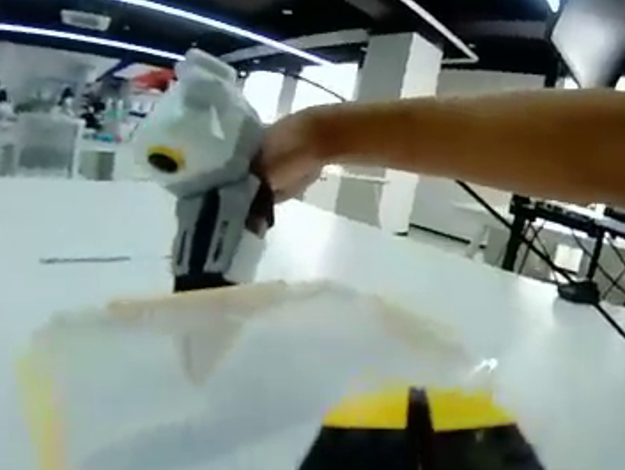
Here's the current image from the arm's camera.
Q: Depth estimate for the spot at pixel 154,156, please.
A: 0.217m
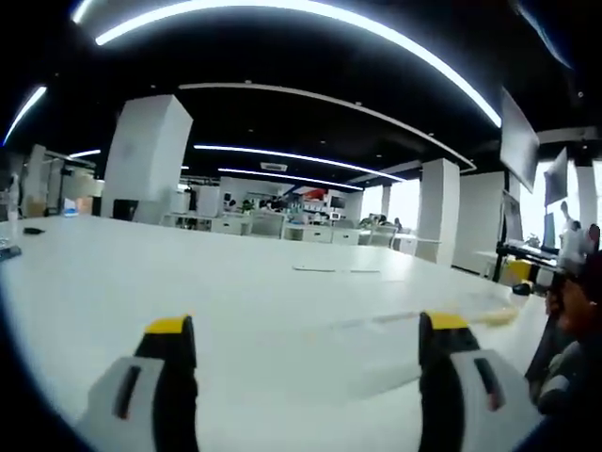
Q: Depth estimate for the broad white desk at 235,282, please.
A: 0.404m
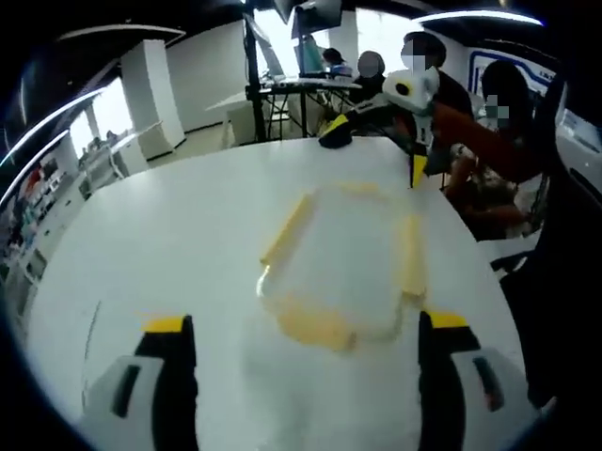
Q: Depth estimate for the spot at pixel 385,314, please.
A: 0.162m
